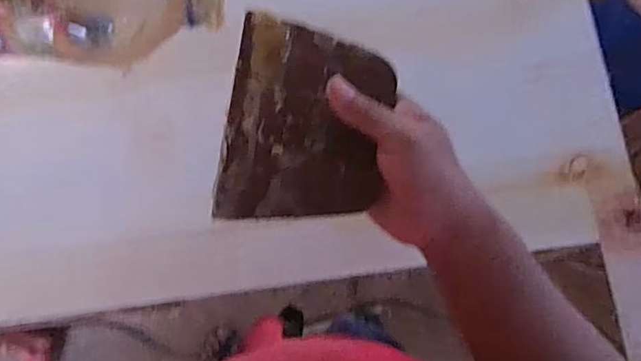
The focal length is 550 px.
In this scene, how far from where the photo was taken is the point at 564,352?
39.7 centimetres

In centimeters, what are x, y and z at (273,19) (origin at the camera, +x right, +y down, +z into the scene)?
(-3.3, -11.3, 38.3)

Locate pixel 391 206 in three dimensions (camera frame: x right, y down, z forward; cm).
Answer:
(5.0, 1.8, 38.6)

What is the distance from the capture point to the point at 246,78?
38.1 centimetres

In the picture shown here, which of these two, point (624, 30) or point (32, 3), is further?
point (624, 30)

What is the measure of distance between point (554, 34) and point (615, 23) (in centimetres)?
102.2

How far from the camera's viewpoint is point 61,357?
140.2 centimetres

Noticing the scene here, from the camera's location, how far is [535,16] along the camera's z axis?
75.7 centimetres

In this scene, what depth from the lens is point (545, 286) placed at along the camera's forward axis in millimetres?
395

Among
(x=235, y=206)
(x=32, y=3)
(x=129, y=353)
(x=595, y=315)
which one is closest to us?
(x=32, y=3)

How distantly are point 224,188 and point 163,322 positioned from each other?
3.905 feet

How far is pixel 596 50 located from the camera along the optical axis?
0.732 meters

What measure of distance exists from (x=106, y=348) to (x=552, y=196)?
119.2cm

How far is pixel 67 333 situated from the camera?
140.6cm

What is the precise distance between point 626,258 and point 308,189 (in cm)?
49.6

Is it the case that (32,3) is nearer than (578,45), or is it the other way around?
(32,3)

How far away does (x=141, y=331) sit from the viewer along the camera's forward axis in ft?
4.732

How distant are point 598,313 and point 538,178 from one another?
0.184 metres

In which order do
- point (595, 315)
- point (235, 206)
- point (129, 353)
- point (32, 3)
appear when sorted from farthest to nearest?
point (129, 353)
point (595, 315)
point (235, 206)
point (32, 3)

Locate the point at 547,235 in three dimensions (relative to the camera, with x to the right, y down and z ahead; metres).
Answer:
(0.299, 0.073, 0.725)

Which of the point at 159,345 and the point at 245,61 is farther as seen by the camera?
the point at 159,345

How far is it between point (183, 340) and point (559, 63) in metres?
1.153

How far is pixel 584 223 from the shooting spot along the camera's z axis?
2.295ft
